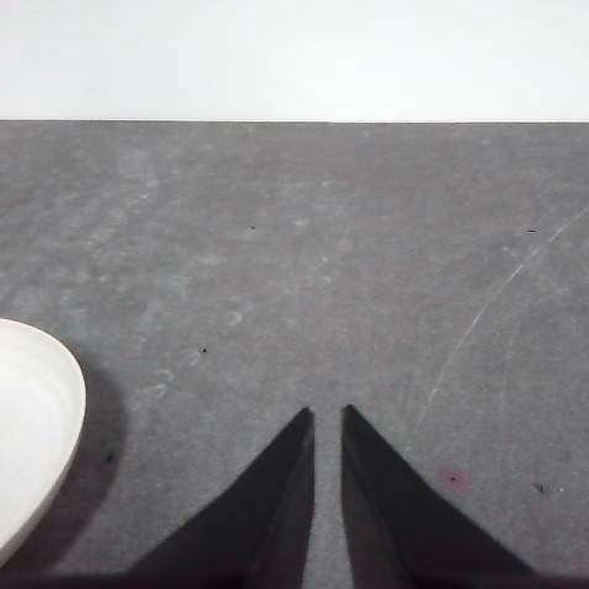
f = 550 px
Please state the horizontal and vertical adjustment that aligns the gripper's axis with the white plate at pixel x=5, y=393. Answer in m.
Left: 0.169 m, then down: 0.084 m.

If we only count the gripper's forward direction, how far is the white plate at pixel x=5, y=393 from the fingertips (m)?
0.151 m.

